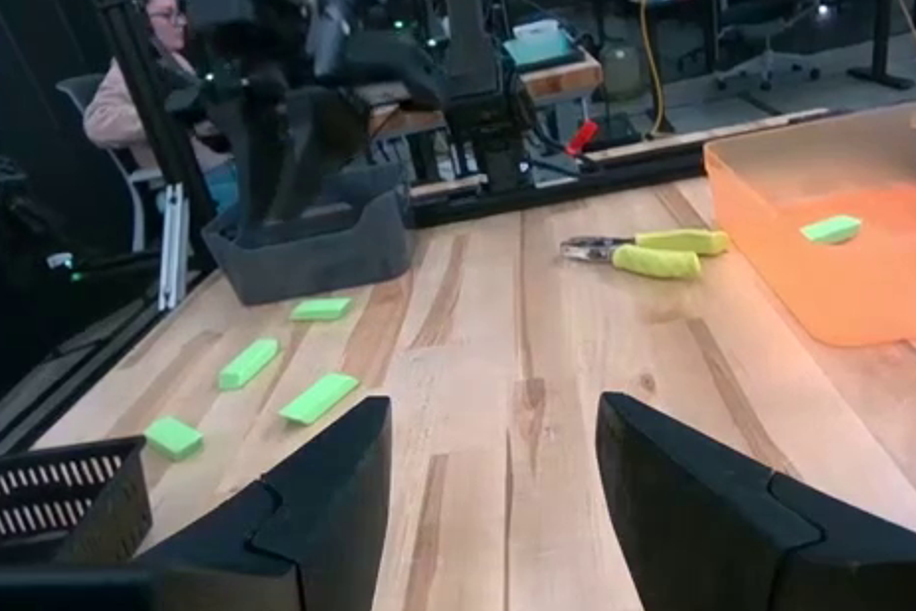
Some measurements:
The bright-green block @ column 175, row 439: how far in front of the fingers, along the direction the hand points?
The forward distance from the fingertips along the tool axis to the bright-green block @ column 175, row 439 is 27.7 centimetres.

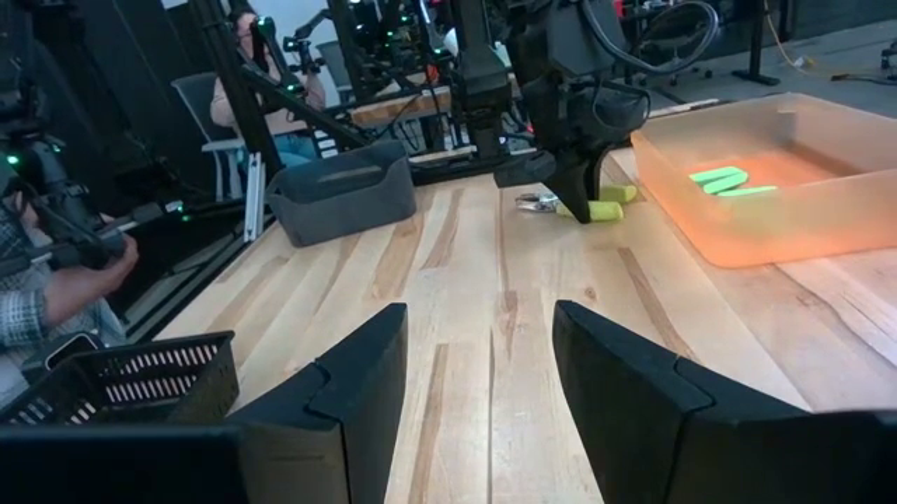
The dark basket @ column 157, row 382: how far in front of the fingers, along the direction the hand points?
The forward distance from the fingertips along the tool axis to the dark basket @ column 157, row 382 is 21.2 centimetres.

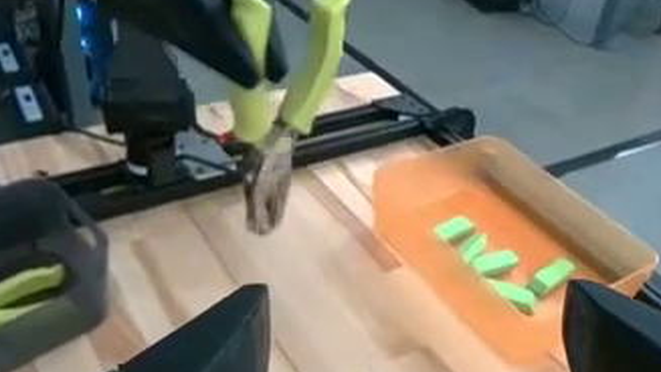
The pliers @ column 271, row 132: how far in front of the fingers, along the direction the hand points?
The forward distance from the fingertips along the tool axis to the pliers @ column 271, row 132 is 21.3 centimetres.

